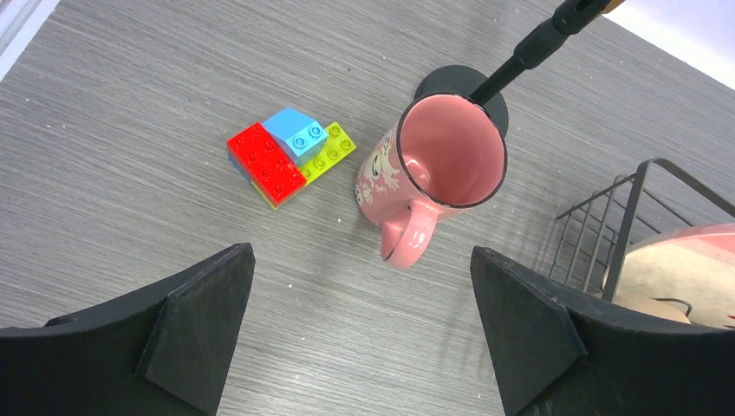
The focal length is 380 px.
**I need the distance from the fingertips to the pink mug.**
approx. 231mm

